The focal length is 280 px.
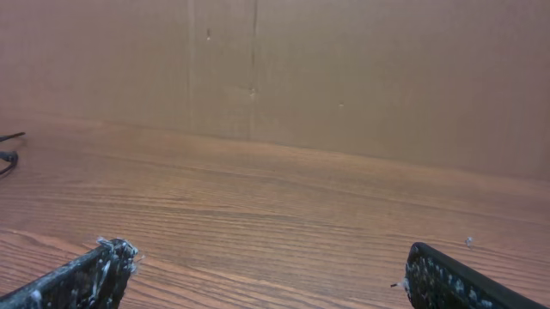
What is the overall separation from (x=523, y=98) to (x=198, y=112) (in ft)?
2.192

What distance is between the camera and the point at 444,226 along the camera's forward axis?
412 mm

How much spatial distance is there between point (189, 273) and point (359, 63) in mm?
480

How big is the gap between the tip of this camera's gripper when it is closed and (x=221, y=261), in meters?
0.256

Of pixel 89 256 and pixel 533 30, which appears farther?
pixel 533 30

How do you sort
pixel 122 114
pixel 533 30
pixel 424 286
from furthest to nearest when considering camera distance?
pixel 122 114
pixel 533 30
pixel 424 286

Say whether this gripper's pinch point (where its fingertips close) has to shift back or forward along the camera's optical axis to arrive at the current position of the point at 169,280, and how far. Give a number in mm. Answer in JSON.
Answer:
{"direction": "forward", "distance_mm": 203}

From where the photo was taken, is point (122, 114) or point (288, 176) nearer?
point (288, 176)

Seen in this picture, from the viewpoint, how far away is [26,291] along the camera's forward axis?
0.199ft

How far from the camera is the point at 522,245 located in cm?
38.3

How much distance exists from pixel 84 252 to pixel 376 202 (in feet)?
1.359

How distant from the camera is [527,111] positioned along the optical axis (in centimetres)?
53.6

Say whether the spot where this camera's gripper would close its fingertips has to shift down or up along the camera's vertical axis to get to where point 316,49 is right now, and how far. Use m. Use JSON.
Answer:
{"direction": "up", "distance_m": 0.244}

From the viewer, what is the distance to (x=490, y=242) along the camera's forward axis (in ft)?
1.261

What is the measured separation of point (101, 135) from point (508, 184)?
0.867 m

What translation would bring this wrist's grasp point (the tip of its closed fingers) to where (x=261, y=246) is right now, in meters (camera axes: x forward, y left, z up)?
(0.257, 0.013, -0.084)

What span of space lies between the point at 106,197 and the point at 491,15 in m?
0.712

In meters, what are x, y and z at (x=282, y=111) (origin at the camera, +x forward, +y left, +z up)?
(0.621, -0.022, 0.094)

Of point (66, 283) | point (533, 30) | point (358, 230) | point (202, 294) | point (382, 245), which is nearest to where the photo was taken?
point (66, 283)

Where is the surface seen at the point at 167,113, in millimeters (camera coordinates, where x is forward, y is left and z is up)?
(671, 254, 95)

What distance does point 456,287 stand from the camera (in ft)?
0.232

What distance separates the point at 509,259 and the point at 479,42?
379mm

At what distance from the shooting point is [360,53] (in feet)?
1.800

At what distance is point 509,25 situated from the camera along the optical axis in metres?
0.488

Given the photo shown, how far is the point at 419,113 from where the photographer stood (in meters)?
0.573

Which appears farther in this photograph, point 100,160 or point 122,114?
point 122,114

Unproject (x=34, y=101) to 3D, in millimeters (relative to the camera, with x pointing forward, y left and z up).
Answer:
(722, 622, 135)
